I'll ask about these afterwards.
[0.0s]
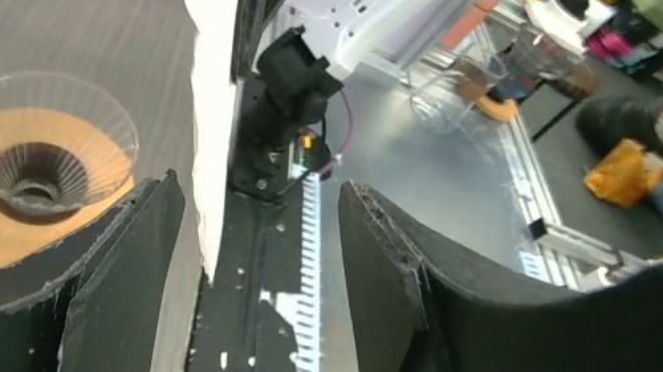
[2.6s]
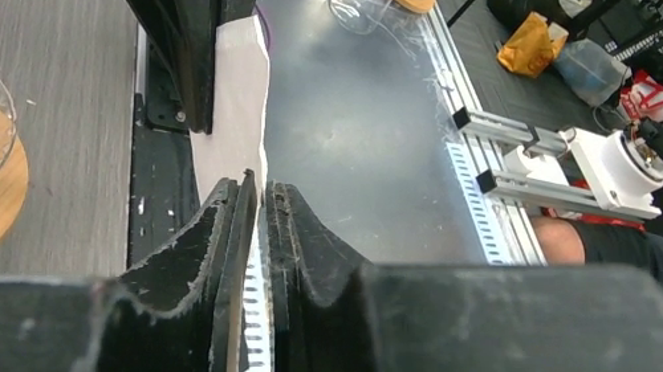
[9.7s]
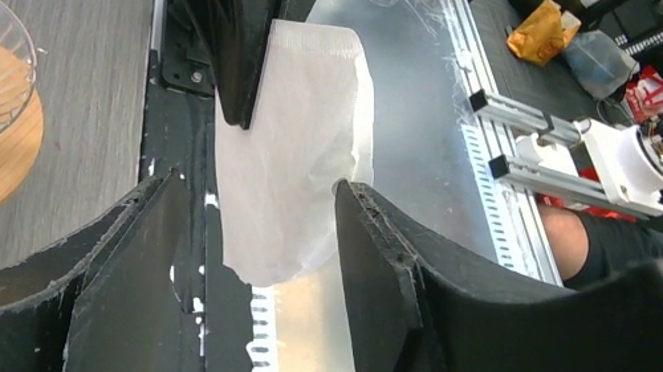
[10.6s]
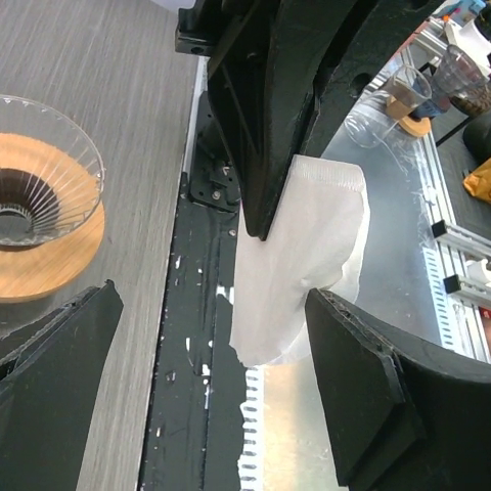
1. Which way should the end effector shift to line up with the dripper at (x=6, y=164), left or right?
Going by the photo, left.
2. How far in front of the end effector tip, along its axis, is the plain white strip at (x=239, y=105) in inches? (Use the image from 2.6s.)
1.7 inches in the pointing direction.
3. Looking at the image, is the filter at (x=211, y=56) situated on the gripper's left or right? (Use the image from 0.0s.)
Pretty sure it's left.
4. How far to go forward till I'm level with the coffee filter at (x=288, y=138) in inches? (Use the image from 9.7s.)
1.1 inches ahead.
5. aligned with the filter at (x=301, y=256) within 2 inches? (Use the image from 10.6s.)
yep
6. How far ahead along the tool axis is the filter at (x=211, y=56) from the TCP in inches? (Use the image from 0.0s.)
Estimated 0.8 inches.
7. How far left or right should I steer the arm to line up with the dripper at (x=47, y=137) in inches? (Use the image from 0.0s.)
5.6 inches to the left, more or less.
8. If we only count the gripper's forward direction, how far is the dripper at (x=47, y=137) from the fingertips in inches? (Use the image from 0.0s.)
About 5.2 inches, forward only.
